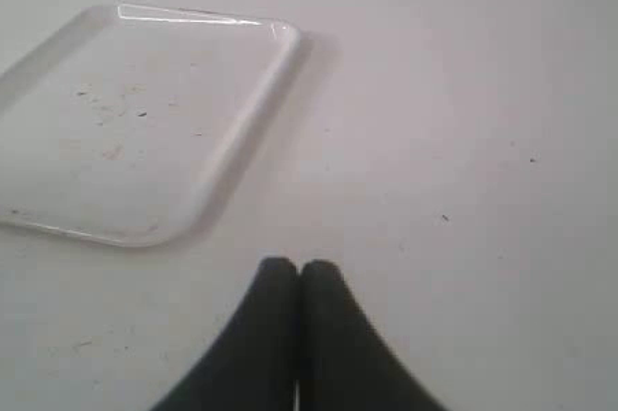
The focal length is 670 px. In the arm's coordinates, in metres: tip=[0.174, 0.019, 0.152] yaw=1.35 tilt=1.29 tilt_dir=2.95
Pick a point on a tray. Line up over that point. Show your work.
Tray: at (93, 126)
Going straight down, the gripper lands: below the picture
Gap right in the picture ≈ -0.142 m
Gap up in the picture ≈ 0.283 m
Picture right, in the arm's axes = (cos(yaw), sin(yaw)) = (cos(1.35), sin(1.35)) = (0.219, 0.976)
Picture up, in the arm's axes = (-sin(yaw), cos(yaw)) = (-0.976, 0.219)
Move = gap right × picture right + gap up × picture up = -0.142 × (0.219, 0.976) + 0.283 × (-0.976, 0.219) = (-0.307, -0.077) m
Goal = tip + move = (0.174, 0.019) + (-0.307, -0.077) = (-0.133, -0.058) m
Distance to move = √((-0.307)² + (-0.077)²) = 0.317 m
Lined up before moving (within 0.02 m)? 0.317 ≥ 0.02, so no
